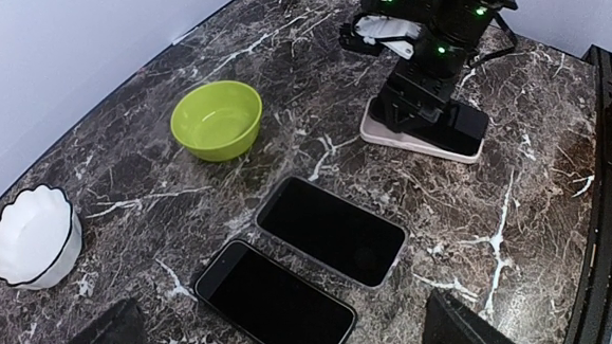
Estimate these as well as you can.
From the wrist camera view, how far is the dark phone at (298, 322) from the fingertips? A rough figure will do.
~24 cm
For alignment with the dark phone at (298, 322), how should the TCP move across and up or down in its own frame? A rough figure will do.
right 2 cm, down 19 cm
